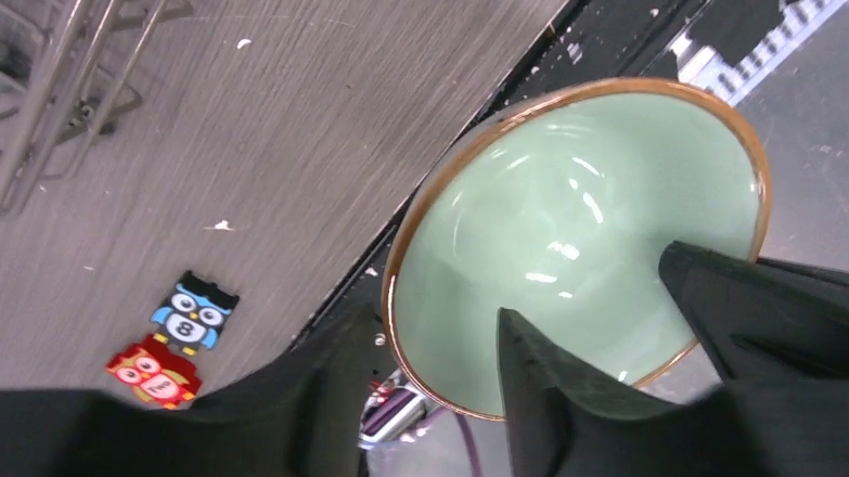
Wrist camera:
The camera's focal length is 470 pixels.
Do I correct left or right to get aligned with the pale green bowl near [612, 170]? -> Right.
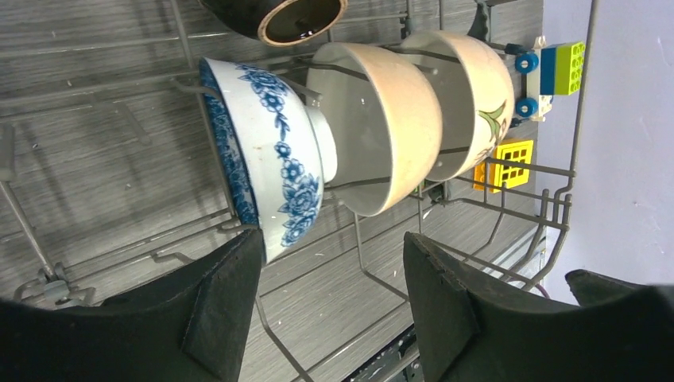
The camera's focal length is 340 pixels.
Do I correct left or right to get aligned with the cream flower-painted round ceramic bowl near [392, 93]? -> Right.
